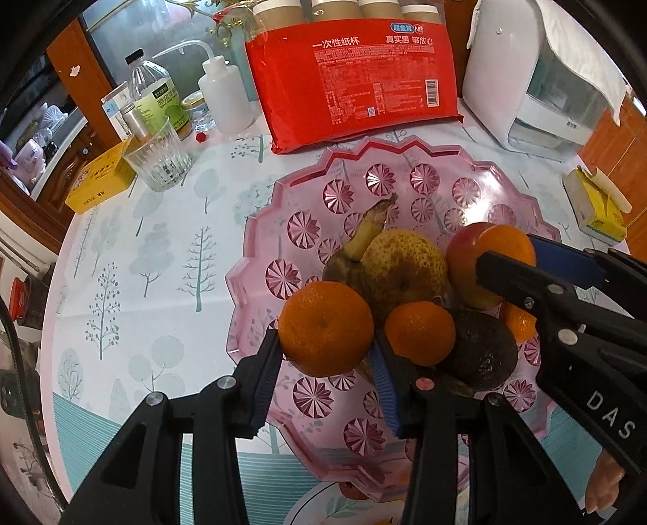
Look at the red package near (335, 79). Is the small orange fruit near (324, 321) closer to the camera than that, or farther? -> closer
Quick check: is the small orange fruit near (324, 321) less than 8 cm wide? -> yep
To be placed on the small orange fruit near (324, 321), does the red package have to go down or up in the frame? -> down
